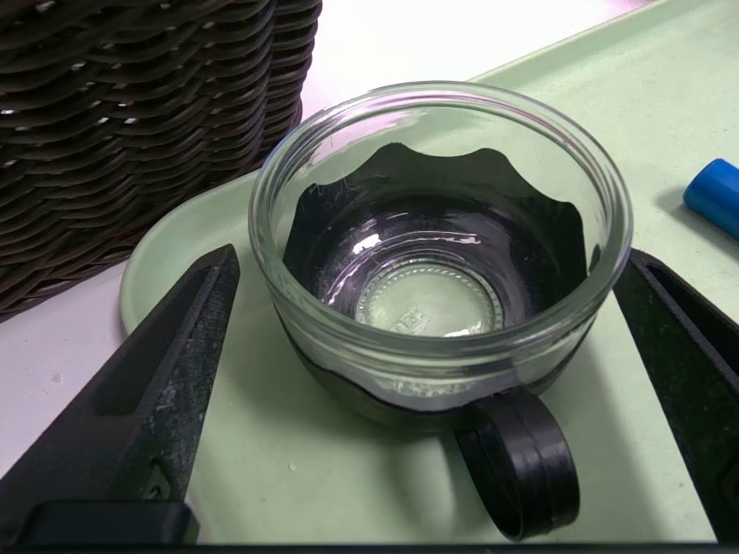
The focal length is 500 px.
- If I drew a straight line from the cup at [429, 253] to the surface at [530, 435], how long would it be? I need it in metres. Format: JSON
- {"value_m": 0.073}
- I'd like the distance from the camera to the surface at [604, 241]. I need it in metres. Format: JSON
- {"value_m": 0.097}
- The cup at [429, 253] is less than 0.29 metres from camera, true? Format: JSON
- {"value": true}
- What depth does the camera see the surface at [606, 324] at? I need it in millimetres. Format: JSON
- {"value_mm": 138}
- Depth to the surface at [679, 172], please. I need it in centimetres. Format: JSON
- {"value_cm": 17.1}
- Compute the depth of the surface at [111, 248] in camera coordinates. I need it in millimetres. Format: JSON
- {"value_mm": 157}
